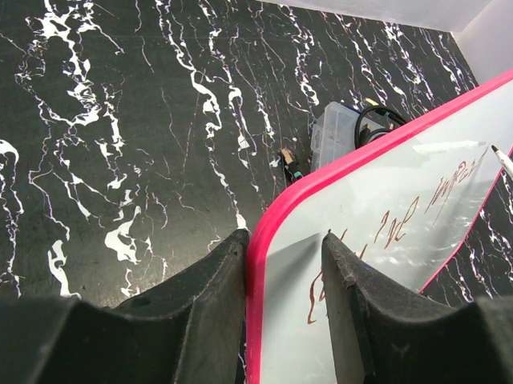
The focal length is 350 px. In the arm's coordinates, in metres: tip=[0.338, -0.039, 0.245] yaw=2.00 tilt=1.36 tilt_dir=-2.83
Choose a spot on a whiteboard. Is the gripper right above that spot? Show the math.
Whiteboard: pixel (398, 195)
Going straight down, the gripper lands at: (283, 236)
Offset right in the image ~ 0.073 m
Offset up in the image ~ 0.038 m
Image right, in the arm's axes = (cos(yaw), sin(yaw)) = (cos(2.00), sin(2.00)) = (-0.416, 0.909)
Image up, in the arm's axes = (-sin(yaw), cos(yaw)) = (-0.909, -0.416)
Move = offset right * image right + offset up * image up = 0.073 * (-0.416, 0.909) + 0.038 * (-0.909, -0.416) = (-0.065, 0.051) m
Target = tip + move = (0.338, -0.039) + (-0.065, 0.051) = (0.273, 0.012) m
Length of the move = sqrt((-0.065)**2 + 0.051**2) = 0.083 m
Lined up (within 0.02 m)? 0.083 >= 0.02, so no
